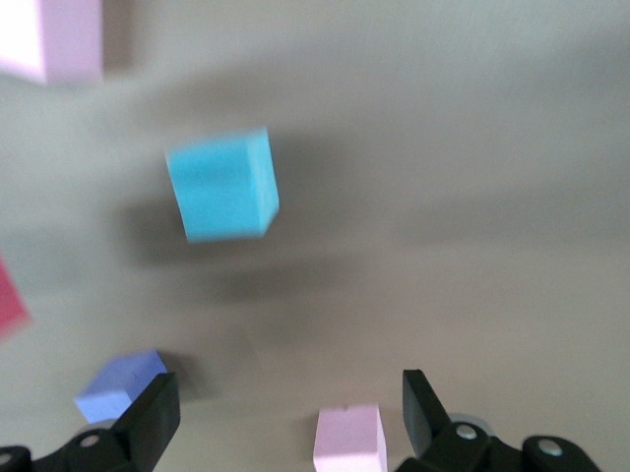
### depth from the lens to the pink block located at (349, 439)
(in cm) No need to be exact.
36 cm

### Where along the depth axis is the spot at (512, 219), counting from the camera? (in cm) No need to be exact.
30 cm

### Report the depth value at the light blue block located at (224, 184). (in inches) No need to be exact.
10 in

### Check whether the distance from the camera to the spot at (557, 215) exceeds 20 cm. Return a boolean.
True

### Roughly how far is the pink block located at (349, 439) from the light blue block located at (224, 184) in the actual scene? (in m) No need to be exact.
0.27 m

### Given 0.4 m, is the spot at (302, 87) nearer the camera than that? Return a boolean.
True

